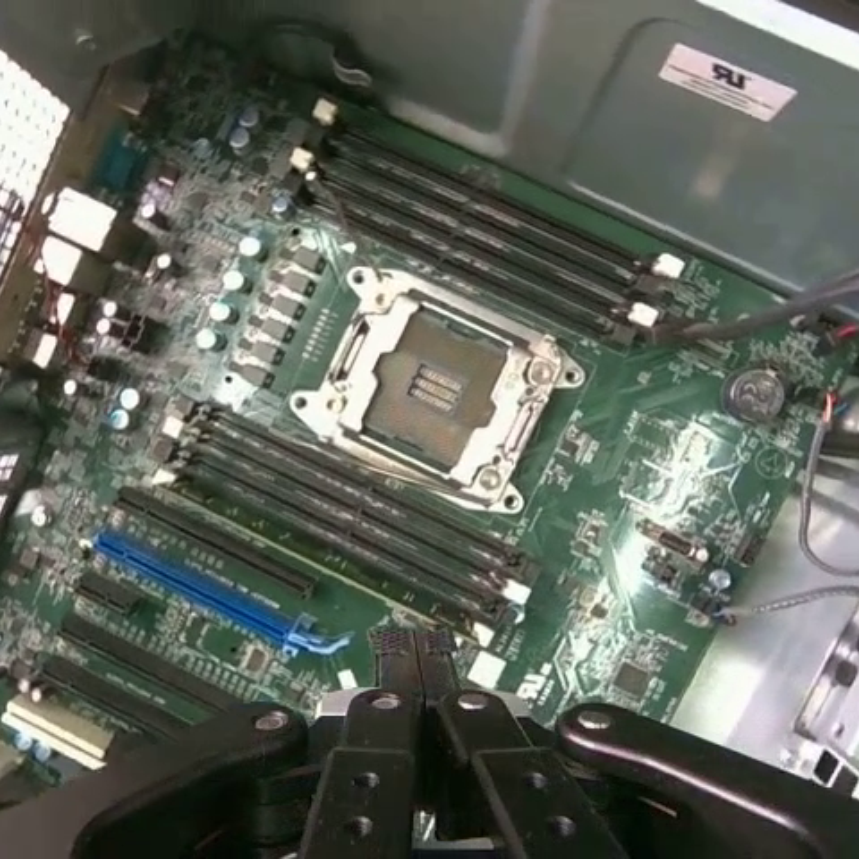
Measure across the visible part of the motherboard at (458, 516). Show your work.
True size ≈ 28.8 cm
Endpoints: (51, 371), (718, 609)
Size in the image = sqrt((718 - 51)^2 + (609 - 371)^2) = 708 px
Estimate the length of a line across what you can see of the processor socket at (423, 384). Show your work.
True size ≈ 8.4 cm
Endpoints: (340, 346), (530, 434)
Size in the image = sqrt((530 - 340)^2 + (434 - 346)^2) = 209 px
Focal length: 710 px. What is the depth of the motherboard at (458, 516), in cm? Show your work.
Depth = focal length * true size / size in the image = 710 * 28.8 / 708 = 28.9 cm
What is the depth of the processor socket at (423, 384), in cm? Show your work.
Depth = focal length * true size / size in the image = 710 * 8.4 / 209 = 28.5 cm
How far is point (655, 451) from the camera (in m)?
0.279
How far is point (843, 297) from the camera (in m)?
0.201
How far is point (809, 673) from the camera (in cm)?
29.1
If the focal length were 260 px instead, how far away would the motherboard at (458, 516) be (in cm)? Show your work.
Depth = focal length * true size / size in the image = 260 * 28.8 / 708 = 10.6 cm
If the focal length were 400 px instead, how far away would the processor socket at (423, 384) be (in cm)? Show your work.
Depth = focal length * true size / size in the image = 400 * 8.4 / 209 = 16.1 cm
